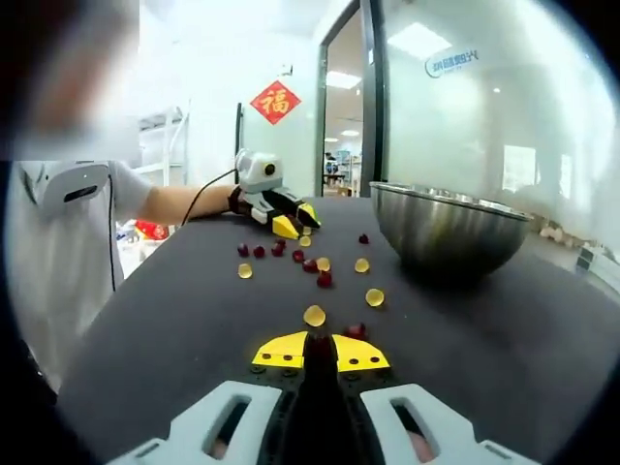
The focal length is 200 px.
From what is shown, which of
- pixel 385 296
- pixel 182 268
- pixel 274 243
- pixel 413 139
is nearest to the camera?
pixel 385 296

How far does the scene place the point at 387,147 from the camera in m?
0.848

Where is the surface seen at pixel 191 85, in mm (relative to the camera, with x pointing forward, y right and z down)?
(1359, -1325, -1570)

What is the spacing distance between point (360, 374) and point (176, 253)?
0.265 m

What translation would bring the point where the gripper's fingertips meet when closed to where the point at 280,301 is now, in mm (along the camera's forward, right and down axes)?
(29, -42, -4)

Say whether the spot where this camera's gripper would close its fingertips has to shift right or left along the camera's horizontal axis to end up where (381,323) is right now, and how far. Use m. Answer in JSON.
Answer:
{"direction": "right", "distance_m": 0.033}

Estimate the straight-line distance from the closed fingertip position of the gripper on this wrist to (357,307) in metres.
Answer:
0.032

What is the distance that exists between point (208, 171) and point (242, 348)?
2.025 metres

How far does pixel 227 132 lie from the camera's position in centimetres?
160.9

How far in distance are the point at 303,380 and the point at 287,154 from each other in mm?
1885

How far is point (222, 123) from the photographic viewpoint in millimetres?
1574

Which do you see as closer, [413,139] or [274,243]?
[274,243]

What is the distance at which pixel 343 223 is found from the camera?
0.404m

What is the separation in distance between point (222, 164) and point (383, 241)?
6.121 ft

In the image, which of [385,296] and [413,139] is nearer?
[385,296]

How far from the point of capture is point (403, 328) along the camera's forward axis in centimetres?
12.7

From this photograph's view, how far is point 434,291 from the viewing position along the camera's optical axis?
0.566ft

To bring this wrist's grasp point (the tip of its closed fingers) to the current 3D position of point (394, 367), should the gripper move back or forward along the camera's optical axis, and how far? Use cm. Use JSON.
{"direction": "back", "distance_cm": 3.3}

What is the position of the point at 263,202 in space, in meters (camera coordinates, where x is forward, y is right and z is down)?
(0.341, -0.095, -0.059)

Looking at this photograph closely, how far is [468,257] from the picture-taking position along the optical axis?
0.133 meters

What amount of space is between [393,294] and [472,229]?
0.290 feet

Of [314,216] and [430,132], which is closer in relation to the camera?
[314,216]

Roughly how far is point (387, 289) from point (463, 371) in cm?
10.7

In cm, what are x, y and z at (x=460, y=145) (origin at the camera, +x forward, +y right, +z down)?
(47.0, 43.1, -28.0)

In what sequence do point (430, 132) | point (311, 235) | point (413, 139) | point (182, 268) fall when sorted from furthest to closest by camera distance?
point (413, 139)
point (430, 132)
point (311, 235)
point (182, 268)

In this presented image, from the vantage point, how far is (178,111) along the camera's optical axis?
1.318 metres

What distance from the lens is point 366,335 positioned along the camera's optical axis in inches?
4.79
